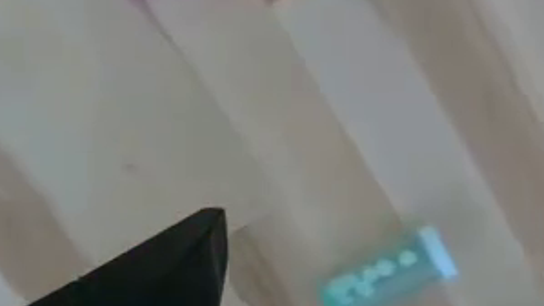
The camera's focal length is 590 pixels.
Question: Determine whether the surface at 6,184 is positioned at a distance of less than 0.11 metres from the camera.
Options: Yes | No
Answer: No

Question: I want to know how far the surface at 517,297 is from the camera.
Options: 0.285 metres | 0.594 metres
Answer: 0.285 metres

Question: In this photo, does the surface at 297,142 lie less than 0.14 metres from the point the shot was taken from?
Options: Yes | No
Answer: No

